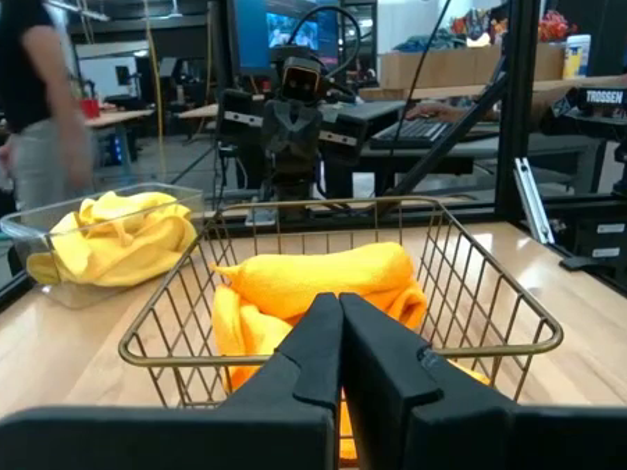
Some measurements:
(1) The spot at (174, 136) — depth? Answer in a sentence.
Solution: As far as I can tell, the spot at (174, 136) is 554.6 cm from the camera.
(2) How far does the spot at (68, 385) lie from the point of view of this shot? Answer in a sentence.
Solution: The distance between the lens and the spot at (68, 385) is 40.6 cm.
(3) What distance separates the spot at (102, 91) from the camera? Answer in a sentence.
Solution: The camera is separated from the spot at (102, 91) by 530.7 cm.
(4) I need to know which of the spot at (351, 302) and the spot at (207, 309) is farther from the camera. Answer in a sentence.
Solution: Depth comparison of the spot at (351, 302) and the spot at (207, 309): the farther is the spot at (207, 309).
